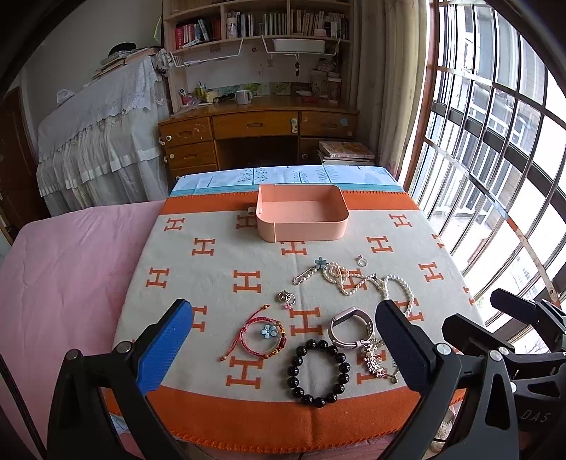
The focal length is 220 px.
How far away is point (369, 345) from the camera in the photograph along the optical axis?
26.0 centimetres

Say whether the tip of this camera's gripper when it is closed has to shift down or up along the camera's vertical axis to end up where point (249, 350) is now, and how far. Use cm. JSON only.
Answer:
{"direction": "down", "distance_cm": 11.5}

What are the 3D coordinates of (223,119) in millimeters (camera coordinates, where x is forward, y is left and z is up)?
(1056, 329, 678)

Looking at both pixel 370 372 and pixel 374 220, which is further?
pixel 374 220

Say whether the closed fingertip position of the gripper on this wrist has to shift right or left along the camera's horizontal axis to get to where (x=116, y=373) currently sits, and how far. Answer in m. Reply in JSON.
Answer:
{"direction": "left", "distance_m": 0.058}

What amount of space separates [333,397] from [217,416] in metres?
0.150

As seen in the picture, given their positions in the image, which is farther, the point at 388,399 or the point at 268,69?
the point at 268,69

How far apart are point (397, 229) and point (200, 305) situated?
1.385 feet

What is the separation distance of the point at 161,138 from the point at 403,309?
1424mm

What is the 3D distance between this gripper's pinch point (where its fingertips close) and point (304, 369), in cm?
18.5

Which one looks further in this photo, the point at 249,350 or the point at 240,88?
the point at 240,88

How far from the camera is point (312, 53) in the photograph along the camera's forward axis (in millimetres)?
1137

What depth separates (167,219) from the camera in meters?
0.472

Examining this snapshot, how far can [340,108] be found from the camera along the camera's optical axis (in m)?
1.045

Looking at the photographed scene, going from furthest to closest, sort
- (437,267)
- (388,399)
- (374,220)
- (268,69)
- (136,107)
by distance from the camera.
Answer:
(268,69) → (136,107) → (374,220) → (437,267) → (388,399)

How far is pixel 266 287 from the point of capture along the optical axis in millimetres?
345

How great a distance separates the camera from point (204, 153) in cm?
120.1

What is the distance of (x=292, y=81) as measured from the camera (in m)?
1.317

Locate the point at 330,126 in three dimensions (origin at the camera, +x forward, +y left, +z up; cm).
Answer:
(109.3, -27.7, 64.7)

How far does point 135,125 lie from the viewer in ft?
3.160

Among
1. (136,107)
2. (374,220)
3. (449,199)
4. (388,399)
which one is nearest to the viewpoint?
(388,399)

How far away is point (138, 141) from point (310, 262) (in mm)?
1291

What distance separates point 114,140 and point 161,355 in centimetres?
149.7

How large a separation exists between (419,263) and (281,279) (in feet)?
0.897

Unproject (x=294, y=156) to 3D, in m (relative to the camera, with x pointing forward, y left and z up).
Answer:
(1.485, -0.095, 0.605)

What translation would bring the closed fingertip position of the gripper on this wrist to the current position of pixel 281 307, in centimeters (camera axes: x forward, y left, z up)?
(18.8, 0.0, -6.7)

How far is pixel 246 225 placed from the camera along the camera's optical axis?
44.8cm
